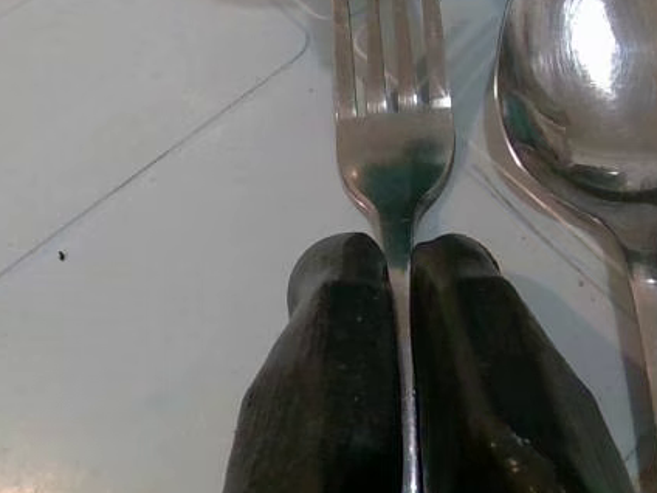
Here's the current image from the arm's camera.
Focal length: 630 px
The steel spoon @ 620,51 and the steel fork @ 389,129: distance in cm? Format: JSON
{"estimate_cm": 4}
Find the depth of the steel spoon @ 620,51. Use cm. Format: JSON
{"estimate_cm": 10}
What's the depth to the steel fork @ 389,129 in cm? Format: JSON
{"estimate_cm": 13}
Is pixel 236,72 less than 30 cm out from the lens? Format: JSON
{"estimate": true}
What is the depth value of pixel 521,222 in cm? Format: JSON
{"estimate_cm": 11}
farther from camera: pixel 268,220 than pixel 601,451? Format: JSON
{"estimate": true}
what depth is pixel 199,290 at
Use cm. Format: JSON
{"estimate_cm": 11}
